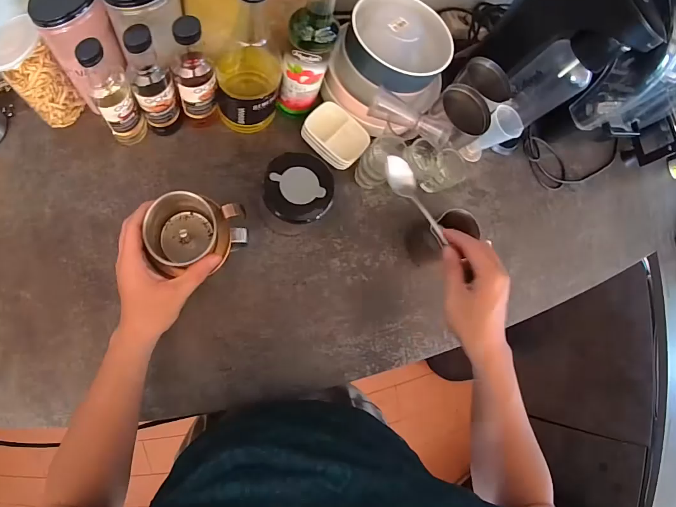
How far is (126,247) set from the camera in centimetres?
35.2

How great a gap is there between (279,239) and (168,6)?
34.4cm

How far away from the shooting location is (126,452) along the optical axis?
1.106 ft

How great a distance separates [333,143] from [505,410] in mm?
407

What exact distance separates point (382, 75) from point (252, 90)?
193 mm

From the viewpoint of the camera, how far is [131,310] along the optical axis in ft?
1.180

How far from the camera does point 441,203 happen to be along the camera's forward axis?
589mm

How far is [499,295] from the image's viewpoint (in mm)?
377

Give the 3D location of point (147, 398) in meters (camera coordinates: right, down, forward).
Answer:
(-0.256, 0.207, 0.467)

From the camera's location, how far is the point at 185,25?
333mm

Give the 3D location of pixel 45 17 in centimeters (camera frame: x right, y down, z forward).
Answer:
(-31.0, -25.9, 27.6)

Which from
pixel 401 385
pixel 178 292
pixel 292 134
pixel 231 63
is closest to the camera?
pixel 178 292

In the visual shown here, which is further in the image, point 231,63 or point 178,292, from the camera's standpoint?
point 231,63

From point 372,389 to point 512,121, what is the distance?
1.133 meters

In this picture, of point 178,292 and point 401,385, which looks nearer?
point 178,292

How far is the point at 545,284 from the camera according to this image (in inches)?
25.60

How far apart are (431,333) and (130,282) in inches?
16.86

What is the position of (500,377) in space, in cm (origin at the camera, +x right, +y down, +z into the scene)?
(17.4, 13.0, 37.1)

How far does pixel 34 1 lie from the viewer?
26.8cm

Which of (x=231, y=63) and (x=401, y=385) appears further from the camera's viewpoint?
(x=401, y=385)

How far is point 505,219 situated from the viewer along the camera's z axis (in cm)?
63.8

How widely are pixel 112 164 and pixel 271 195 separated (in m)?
0.266

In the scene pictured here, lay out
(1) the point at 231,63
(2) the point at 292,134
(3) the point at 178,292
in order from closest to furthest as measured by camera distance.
(3) the point at 178,292 < (1) the point at 231,63 < (2) the point at 292,134
